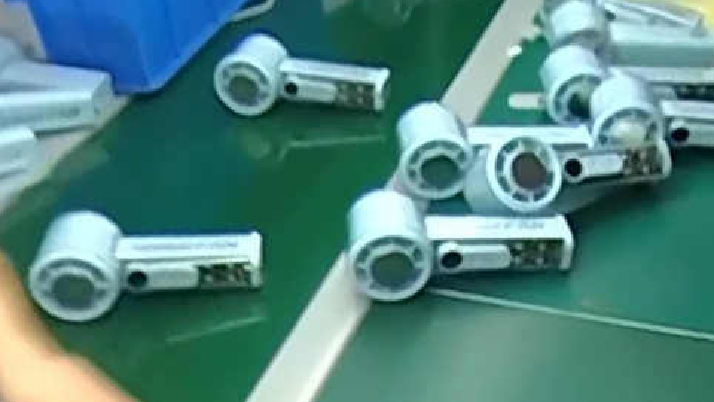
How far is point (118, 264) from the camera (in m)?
0.703
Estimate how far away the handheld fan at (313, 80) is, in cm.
94.3
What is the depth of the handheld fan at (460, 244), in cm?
70.2
